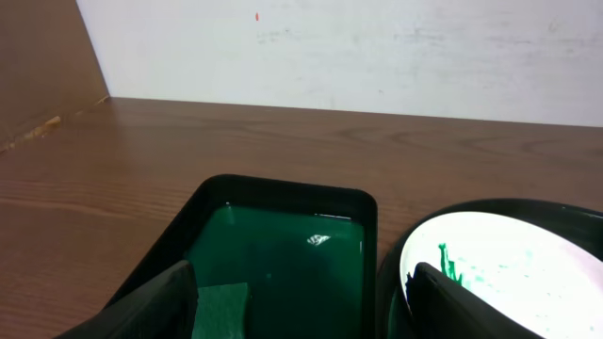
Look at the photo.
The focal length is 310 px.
How far do I need to slide sideways to line up with the white plate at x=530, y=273?
(A) left by 21 centimetres
(B) right by 21 centimetres
(B) right by 21 centimetres
Along the approach axis only, how far from the fingertips to the white plate?
(A) 24 centimetres
(B) 4 centimetres
(C) 8 centimetres
(D) 14 centimetres
(D) 14 centimetres
